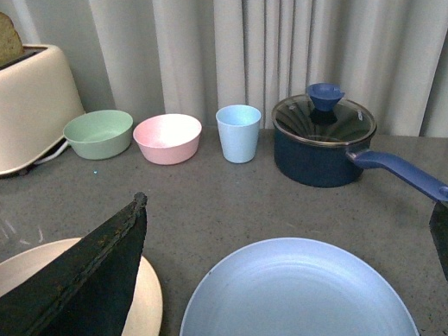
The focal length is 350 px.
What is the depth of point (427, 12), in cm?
56.5
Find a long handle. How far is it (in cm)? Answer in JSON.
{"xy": [408, 174], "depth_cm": 42.4}
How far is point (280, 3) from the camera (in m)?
0.57
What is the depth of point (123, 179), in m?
0.56
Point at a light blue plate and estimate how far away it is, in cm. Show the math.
Location: (296, 293)
Endpoints: (198, 286), (390, 286)
Size in the image = 390 - 198 = 192 px
Actual size ~ 20.3 cm
Depth = focal length * actual size / size in the image = 350 * 20.3 / 192 = 37.0 cm
